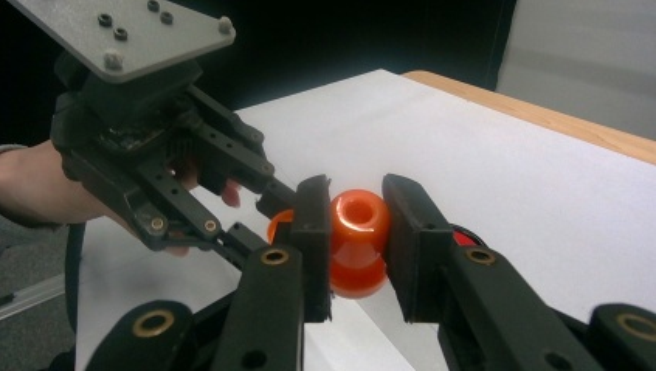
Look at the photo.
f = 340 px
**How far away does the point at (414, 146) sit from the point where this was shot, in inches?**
~15.5 inches

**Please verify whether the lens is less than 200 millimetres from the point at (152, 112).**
Yes

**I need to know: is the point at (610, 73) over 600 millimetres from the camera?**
Yes

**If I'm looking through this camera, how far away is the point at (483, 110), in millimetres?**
~458 millimetres

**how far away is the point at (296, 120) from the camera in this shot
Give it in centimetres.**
~47.5 centimetres

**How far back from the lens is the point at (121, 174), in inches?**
~5.8 inches

